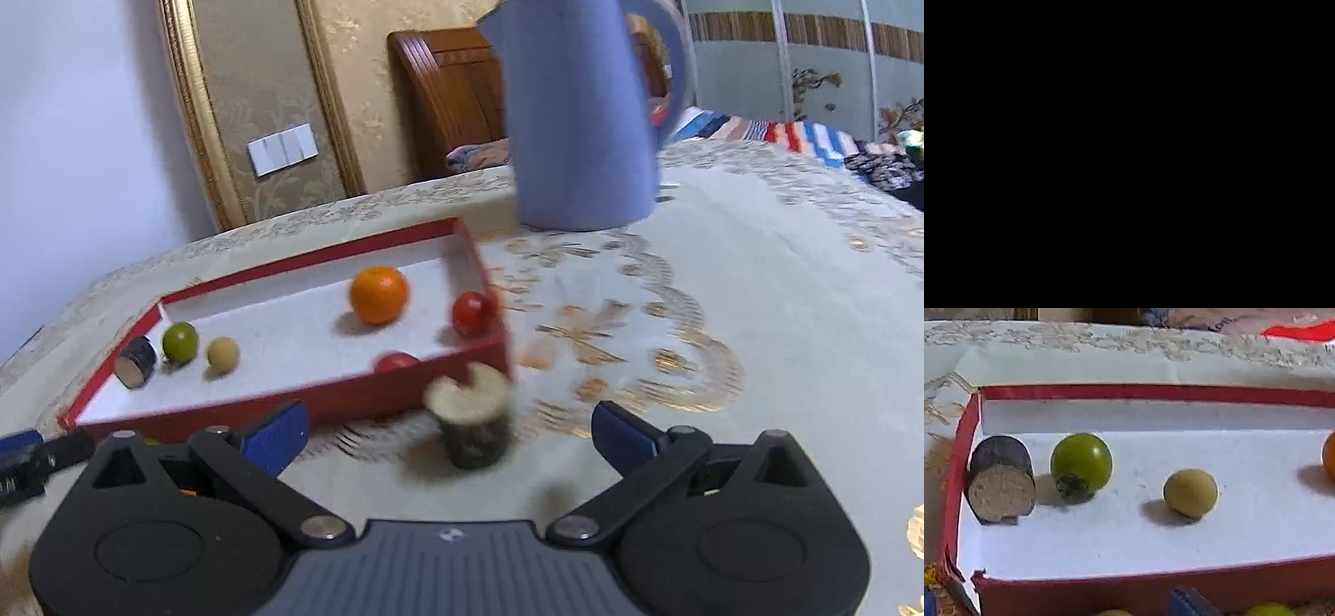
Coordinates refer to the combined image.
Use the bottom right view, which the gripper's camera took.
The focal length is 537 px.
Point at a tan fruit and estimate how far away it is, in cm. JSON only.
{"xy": [1191, 495], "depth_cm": 27.2}
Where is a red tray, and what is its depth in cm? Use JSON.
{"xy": [1238, 587], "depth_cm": 19.9}
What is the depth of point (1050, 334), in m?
0.618
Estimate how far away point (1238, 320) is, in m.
1.120
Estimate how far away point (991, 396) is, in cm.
34.7
